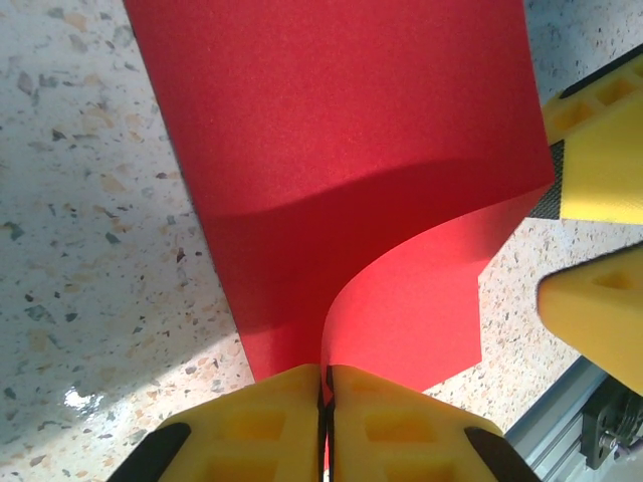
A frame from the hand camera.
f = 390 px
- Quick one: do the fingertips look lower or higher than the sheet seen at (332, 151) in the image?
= lower
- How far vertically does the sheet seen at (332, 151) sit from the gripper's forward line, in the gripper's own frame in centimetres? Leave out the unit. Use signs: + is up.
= 4.8
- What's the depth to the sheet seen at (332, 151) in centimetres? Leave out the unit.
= 10.0
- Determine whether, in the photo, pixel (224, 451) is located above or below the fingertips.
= below
